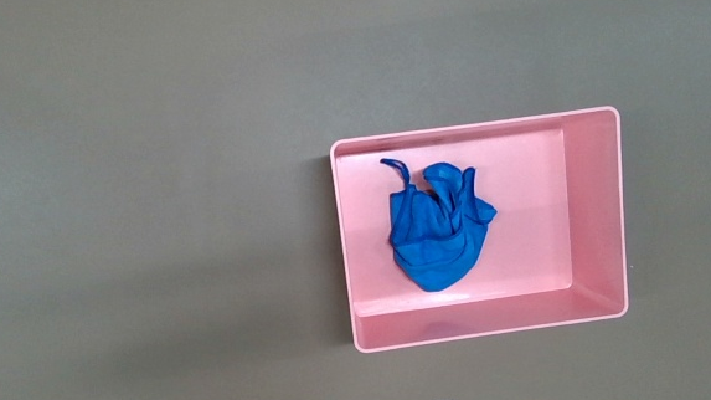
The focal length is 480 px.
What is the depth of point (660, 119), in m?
0.620
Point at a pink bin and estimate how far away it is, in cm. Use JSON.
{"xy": [550, 268], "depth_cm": 64.4}
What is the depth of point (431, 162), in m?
0.620
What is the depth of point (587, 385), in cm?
67.1
